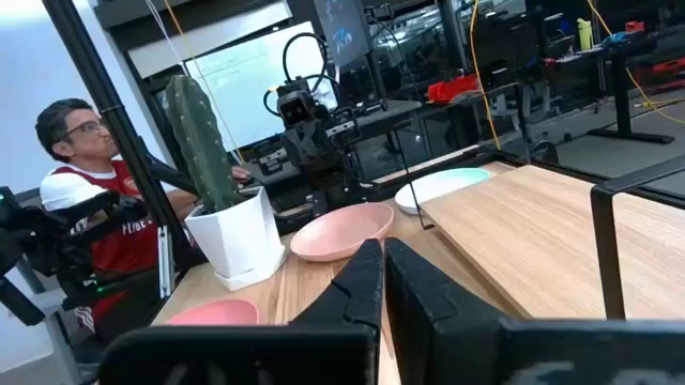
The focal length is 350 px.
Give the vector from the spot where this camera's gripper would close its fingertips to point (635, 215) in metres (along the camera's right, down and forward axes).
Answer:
(0.287, 0.006, 0.251)

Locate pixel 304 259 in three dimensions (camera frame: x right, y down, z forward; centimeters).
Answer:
(-7.5, 11.1, 57.8)

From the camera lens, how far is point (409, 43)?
344.0 centimetres

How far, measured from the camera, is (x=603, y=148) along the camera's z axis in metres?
2.712

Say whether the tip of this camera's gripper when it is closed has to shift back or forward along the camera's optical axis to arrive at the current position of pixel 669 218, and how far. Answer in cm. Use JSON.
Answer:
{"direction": "forward", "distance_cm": 22.6}

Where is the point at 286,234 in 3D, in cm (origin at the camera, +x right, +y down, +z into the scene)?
(-13.9, 9.3, 76.3)

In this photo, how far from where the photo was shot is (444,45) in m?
3.432

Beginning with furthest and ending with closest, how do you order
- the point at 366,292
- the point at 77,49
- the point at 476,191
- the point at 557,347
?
the point at 77,49 > the point at 476,191 > the point at 366,292 > the point at 557,347

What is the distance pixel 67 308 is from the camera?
74.9 cm

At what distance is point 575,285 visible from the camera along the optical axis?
29.8 centimetres

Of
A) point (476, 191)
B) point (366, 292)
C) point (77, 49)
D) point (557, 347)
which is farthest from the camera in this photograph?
point (77, 49)

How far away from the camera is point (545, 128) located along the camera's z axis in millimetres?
3279

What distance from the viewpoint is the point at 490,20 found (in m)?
2.099

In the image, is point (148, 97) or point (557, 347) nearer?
point (557, 347)

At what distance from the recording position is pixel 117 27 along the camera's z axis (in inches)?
133.16

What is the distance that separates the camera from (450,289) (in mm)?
71

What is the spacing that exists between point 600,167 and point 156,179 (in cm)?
272.5

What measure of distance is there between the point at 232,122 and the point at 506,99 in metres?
2.605

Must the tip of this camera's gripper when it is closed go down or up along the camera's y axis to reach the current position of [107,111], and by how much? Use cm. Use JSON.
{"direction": "up", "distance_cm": 17.3}

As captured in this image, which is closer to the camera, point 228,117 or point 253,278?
point 253,278

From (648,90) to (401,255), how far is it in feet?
14.853

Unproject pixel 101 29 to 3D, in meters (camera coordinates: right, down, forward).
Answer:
(-2.398, -1.571, 3.318)

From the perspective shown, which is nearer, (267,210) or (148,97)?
(267,210)

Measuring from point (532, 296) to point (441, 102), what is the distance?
2.431m

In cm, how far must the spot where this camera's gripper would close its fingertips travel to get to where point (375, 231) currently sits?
52.6

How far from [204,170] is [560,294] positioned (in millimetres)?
502

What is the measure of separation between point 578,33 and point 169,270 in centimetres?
308.5
